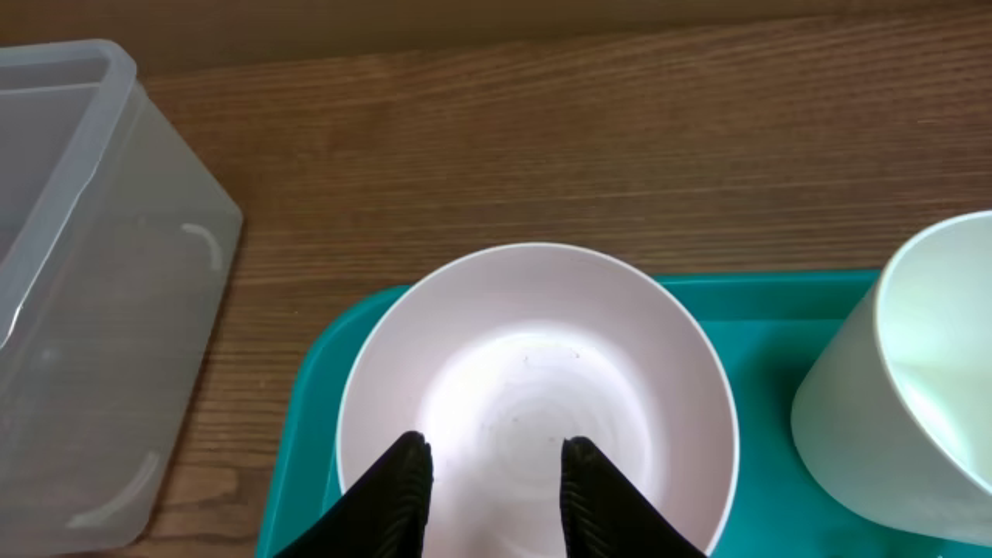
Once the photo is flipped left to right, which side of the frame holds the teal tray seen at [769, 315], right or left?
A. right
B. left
B

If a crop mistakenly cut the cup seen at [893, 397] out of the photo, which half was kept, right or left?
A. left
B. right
A

